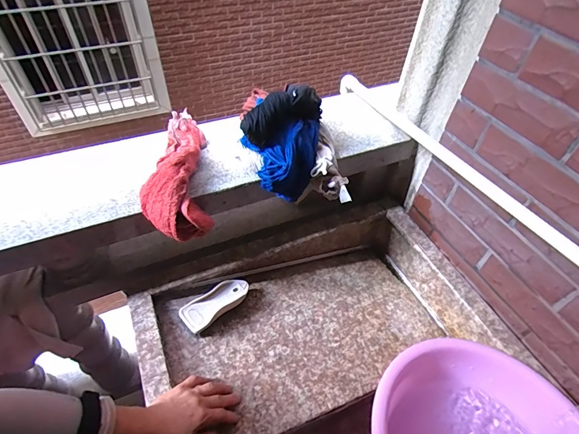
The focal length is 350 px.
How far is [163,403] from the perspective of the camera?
0.498m

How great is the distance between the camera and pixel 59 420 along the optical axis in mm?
389

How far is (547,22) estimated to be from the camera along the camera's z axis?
43.5 centimetres

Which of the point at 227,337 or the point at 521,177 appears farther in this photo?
the point at 227,337

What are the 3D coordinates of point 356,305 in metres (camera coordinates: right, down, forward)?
(0.145, 0.192, 0.759)

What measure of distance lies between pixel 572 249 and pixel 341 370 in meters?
0.413

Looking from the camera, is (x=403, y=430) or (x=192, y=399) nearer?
(x=192, y=399)

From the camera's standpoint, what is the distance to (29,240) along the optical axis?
506mm

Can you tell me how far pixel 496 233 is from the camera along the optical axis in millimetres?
596

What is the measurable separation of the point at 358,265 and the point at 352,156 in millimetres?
294

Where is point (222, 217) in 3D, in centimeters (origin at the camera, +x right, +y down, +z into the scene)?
(-14.8, 0.2, 76.9)

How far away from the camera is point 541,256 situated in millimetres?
537

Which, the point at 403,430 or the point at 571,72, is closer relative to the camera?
the point at 571,72

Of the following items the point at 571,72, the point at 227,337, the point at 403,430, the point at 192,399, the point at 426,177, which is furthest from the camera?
the point at 426,177

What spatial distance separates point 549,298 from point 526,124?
0.269m

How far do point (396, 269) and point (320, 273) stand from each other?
19.6 centimetres

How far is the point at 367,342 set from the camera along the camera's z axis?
70.2 cm

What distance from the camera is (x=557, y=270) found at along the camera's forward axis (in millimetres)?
521

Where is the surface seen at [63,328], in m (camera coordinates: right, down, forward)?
(-0.487, 0.240, 0.756)

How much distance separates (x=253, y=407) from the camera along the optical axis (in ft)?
1.862

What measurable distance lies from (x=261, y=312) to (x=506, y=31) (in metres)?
0.606

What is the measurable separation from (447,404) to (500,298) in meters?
0.207

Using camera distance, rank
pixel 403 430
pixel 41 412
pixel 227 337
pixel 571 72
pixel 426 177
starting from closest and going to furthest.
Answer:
pixel 41 412 → pixel 571 72 → pixel 403 430 → pixel 227 337 → pixel 426 177
